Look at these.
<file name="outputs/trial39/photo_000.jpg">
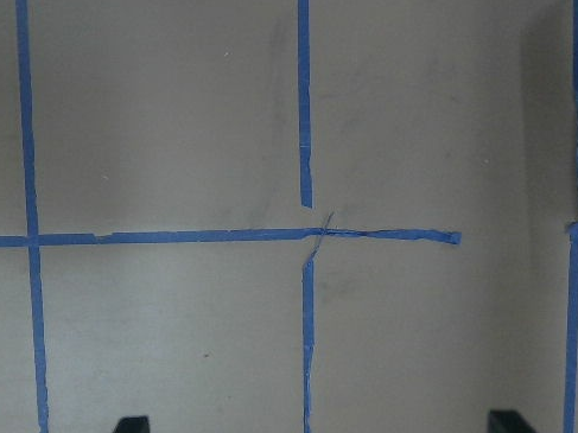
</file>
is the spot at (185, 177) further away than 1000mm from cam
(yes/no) no
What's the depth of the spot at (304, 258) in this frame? 491mm
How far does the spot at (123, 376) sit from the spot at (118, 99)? 249mm
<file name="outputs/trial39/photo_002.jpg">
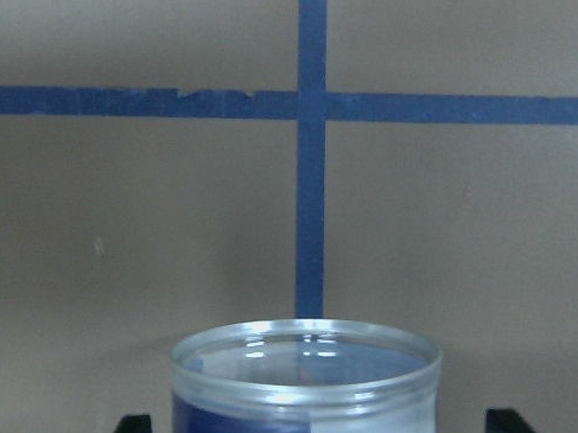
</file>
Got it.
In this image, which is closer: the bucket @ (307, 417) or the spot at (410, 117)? the bucket @ (307, 417)
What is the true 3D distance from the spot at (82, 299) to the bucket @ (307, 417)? 103mm
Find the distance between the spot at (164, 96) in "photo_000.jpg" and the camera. 479mm
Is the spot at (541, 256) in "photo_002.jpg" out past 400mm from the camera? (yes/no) no
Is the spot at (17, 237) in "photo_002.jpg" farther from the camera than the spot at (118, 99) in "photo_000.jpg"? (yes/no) no
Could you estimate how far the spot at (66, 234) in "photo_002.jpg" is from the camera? 189mm
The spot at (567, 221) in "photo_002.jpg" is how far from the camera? 201mm
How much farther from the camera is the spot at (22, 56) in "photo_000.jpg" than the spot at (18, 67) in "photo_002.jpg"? 288mm
